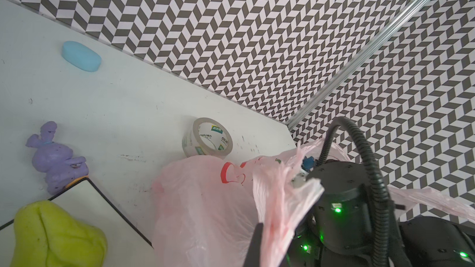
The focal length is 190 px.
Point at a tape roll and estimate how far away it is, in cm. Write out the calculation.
Position in the image: (208, 130)
Opposite edges: (183, 136), (231, 138)
Size in pixels = sqrt((231 - 183)**2 + (138 - 136)**2) = 48 px
Actual size ~ 11.3 cm
Distance = focal length * actual size / size in pixels = 190 * 11.3 / 48 = 44.7 cm
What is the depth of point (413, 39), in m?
0.66
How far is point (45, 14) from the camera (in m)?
0.41
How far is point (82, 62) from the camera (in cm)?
36.6
